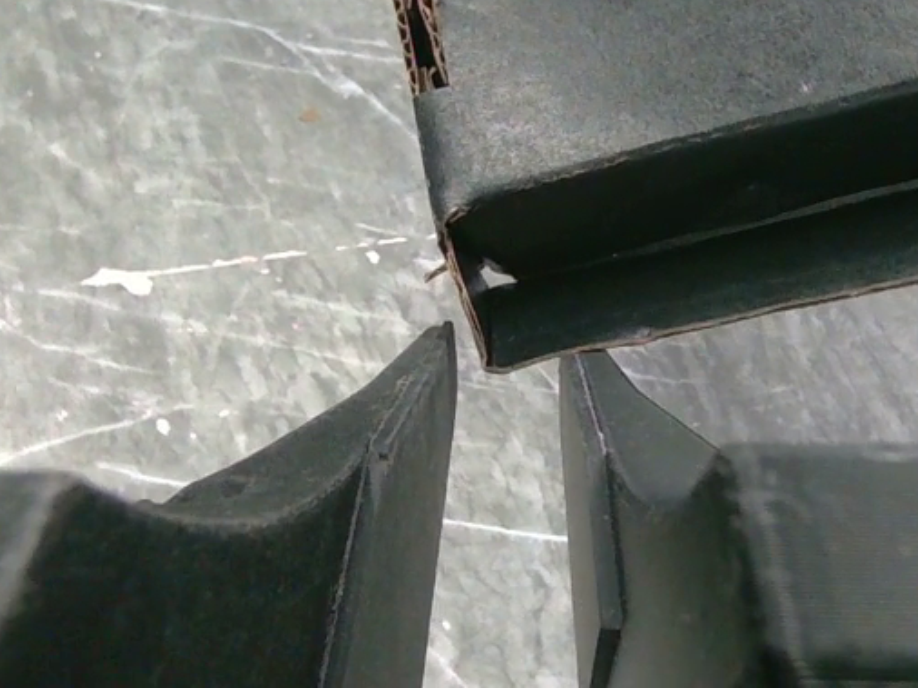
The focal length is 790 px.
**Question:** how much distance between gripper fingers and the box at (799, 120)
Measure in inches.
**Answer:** 2.6 inches

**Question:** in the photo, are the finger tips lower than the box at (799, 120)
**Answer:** yes

